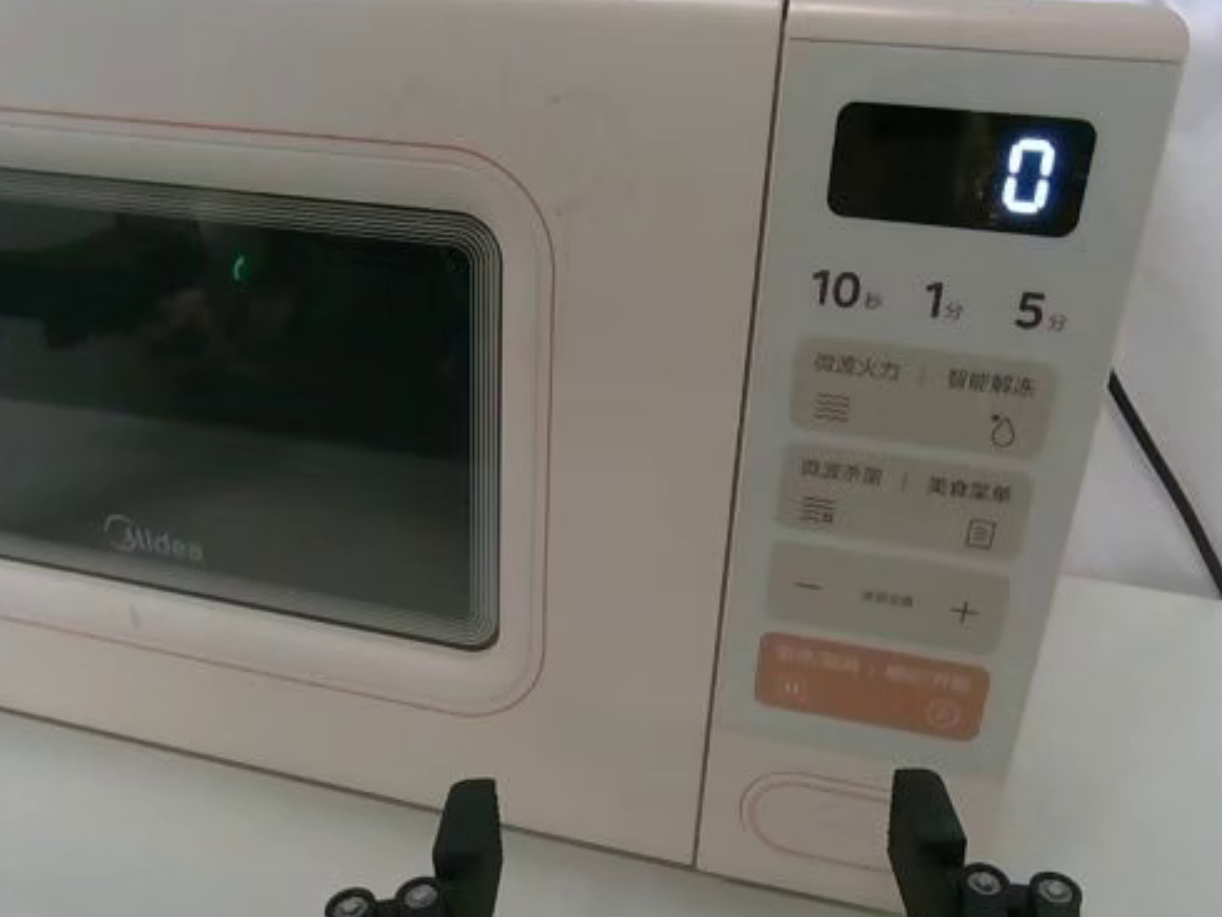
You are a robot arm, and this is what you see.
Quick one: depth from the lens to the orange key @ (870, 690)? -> Approximately 262 mm
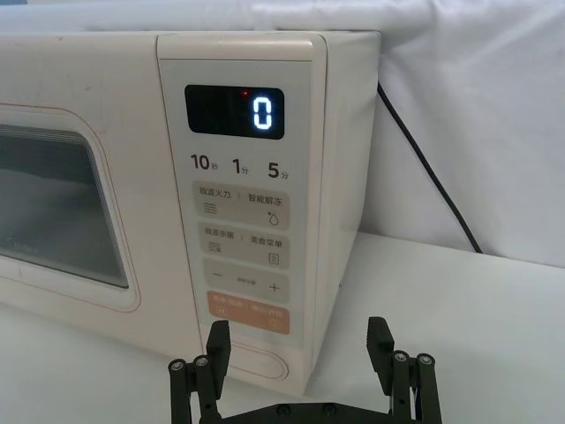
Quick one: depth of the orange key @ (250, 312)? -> Approximately 232 mm
